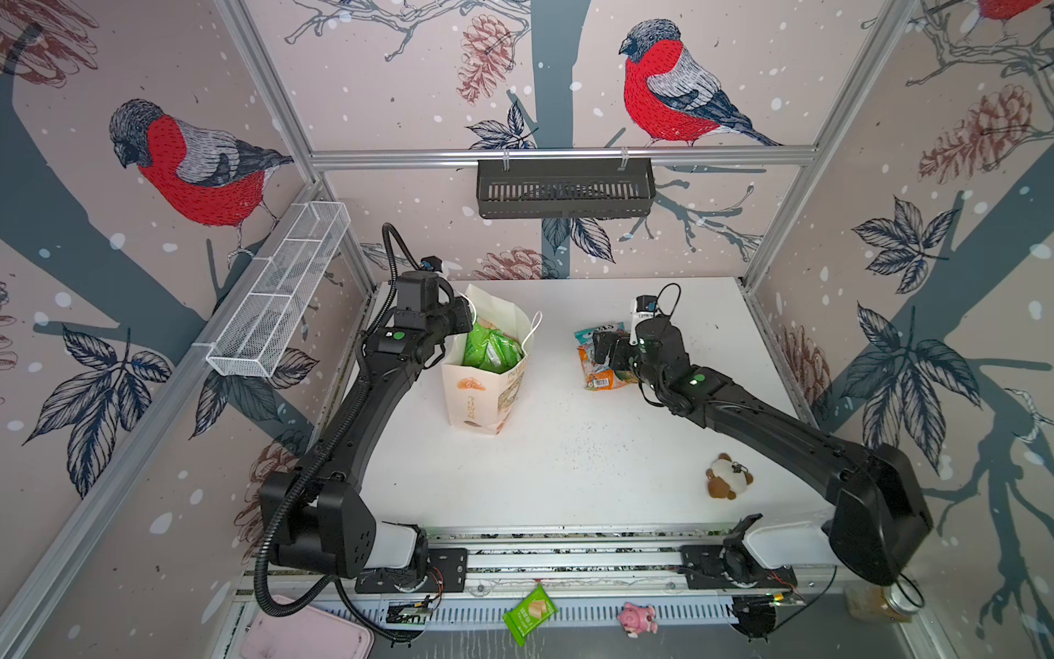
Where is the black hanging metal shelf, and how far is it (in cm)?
(539, 191), 107.0 cm
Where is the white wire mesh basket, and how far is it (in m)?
(319, 226), 0.934 m
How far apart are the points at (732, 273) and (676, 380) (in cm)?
78.2
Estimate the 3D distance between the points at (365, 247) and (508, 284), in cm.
43.0
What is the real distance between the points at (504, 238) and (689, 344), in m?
0.595
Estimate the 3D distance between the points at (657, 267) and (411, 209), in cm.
73.5
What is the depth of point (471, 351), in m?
0.911
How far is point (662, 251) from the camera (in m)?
1.197
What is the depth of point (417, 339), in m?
0.570
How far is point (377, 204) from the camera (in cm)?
106.4
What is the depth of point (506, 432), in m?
0.922
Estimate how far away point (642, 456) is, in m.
0.887
